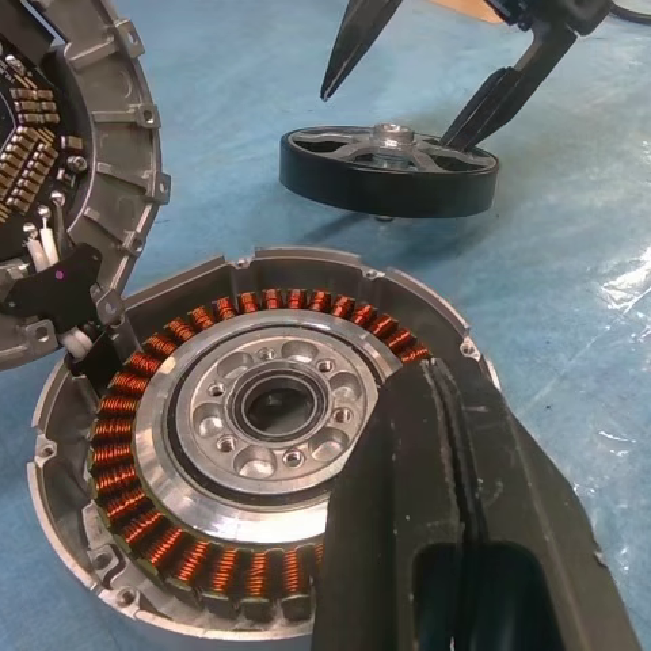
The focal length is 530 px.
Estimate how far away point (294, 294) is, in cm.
14.0
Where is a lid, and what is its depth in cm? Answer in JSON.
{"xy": [48, 148], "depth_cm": 11.0}
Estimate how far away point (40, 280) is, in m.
0.105
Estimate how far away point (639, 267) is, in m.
0.209
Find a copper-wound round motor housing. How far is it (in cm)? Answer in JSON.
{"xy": [183, 478], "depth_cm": 10.3}
